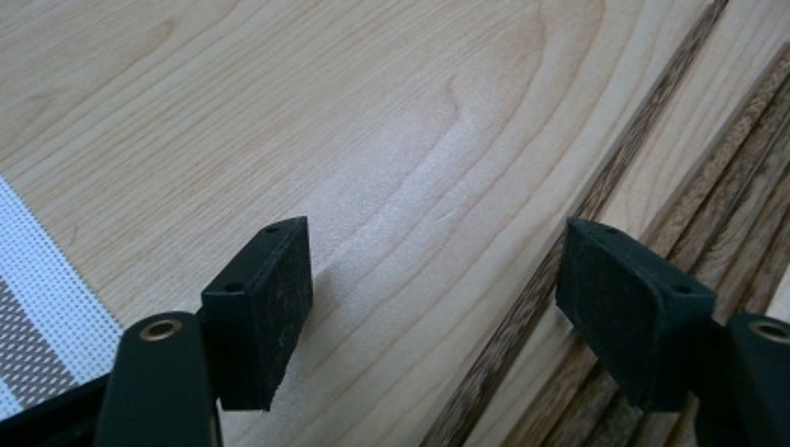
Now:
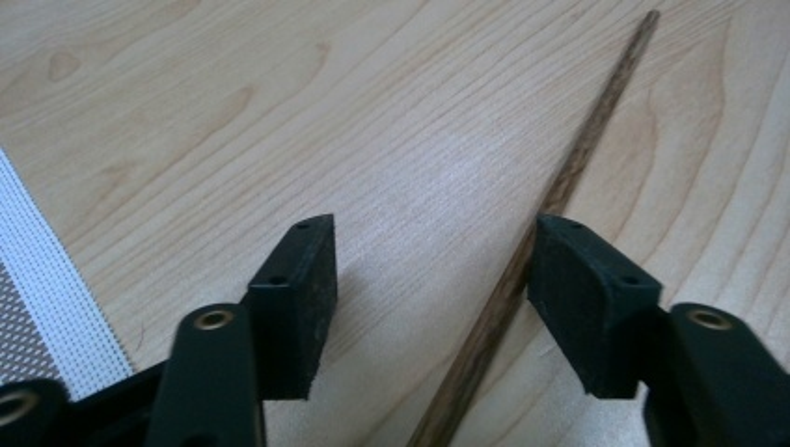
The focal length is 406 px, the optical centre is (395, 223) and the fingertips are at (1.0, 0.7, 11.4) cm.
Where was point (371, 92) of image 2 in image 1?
[287, 18]
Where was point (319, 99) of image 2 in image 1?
[239, 26]
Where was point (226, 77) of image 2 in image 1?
[148, 12]
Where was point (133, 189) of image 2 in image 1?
[60, 112]
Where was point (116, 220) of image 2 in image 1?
[45, 139]
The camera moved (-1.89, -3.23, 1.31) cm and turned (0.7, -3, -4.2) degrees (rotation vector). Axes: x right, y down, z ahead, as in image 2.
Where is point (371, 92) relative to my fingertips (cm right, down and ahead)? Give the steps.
Match in image 1: (287, 18)
Lens distortion: small
Corrected for the turn = (287, 18) rotated by (-0.7, 3, 4.2) degrees = (325, 20)
Shift in y = 20 − 92 = -72 px
Pixels from centre = 20 − 223 = -203 px
Depth = (focal length × move down − pixels from centre × move ahead) ÷ shift = (406 × (-3.23) − (-203) × 1.31) ÷ (-72) = (-1311.38 − (-265.93)) ÷ (-72) = -1045.45 ÷ (-72) = 14.5 cm
Right of the camera = (x − centre x) × depth ÷ focal length = (371 − 395) × 14.5 ÷ 406 = -0.9 cm
Down from the camera = (y − centre y) × depth ÷ focal length = (92 − 223) × 14.5 ÷ 406 = -4.7 cm
From the fingertips = (right, down, depth) − fingertips = (-0.9, -4.7, 14.5) − (1.0, 0.7, 11.4) = (-1.9, -5.4, 3.1) cm
Is that point where the fingertips would close? no
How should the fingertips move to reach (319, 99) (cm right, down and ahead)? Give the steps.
Match in image 1: (239, 26)
Lens distortion: small
Corrected for the turn = (239, 26) rotated by (-0.7, 3, 4.2) degrees = (278, 26)
Shift in y = 26 − 99 = -73 px
Pixels from centre = 26 − 223 = -197 px
Depth = (focal length × move down − pixels from centre × move ahead) ÷ shift = (406 × (-3.23) − (-197) × 1.31) ÷ (-73) = (-1311.38 − (-258.07)) ÷ (-73) = -1053.31 ÷ (-73) = 14.4 cm
Right of the camera = (x − centre x) × depth ÷ focal length = (319 − 395) × 14.4 ÷ 406 = -2.7 cm
Down from the camera = (y − centre y) × depth ÷ focal length = (99 − 223) × 14.4 ÷ 406 = -4.4 cm
From the fingertips = (right, down, depth) − fingertips = (-2.7, -4.4, 14.4) − (1.0, 0.7, 11.4) = (-3.7, -5.1, 3.0) cm
Is that point where the fingertips would close? no
